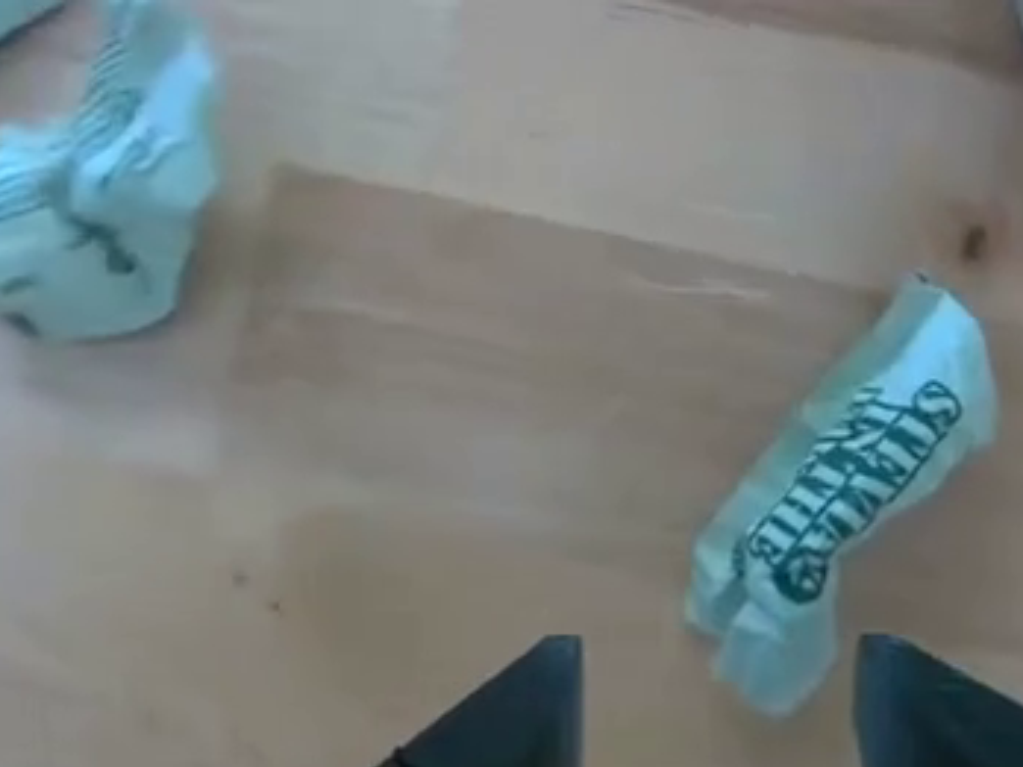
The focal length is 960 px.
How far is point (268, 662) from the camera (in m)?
0.129
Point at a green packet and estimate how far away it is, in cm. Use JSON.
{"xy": [895, 415], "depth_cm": 11.4}
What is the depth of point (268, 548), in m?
0.128
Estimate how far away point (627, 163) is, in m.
0.125
